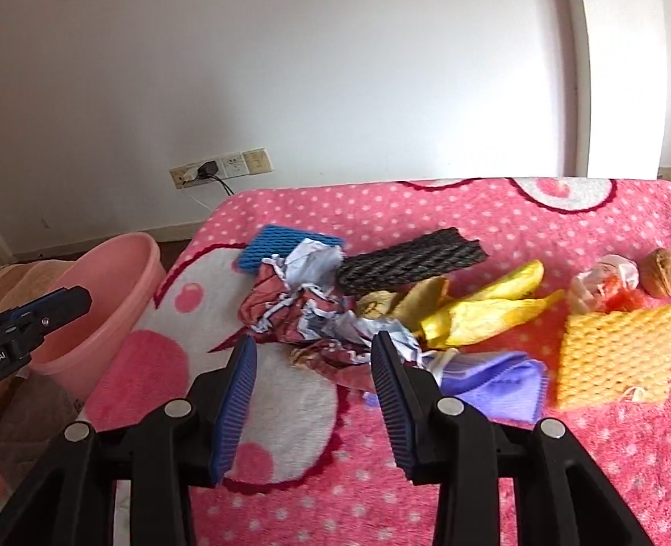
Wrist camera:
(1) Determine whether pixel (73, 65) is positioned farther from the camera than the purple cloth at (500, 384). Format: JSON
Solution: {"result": true}
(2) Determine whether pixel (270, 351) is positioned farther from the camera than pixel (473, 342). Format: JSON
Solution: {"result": true}
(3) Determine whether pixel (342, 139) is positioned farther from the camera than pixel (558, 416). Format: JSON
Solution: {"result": true}
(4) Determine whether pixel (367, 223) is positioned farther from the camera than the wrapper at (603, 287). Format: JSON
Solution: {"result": true}
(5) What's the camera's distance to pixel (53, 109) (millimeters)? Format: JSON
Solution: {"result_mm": 1062}
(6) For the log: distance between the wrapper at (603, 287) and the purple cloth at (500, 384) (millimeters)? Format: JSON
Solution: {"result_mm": 83}
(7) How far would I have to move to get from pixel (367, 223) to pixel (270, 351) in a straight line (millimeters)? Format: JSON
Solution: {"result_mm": 149}
